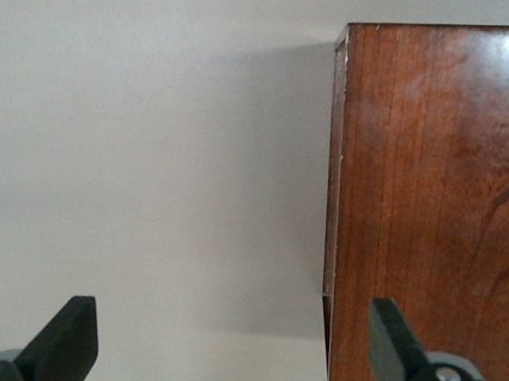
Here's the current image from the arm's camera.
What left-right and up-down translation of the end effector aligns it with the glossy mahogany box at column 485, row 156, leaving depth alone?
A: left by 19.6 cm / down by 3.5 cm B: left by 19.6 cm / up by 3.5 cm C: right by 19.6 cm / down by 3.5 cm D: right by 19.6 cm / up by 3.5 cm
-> D: right by 19.6 cm / up by 3.5 cm
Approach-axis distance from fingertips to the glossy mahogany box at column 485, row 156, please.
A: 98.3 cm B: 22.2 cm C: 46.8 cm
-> B: 22.2 cm
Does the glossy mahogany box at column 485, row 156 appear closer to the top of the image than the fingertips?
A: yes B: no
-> A: yes
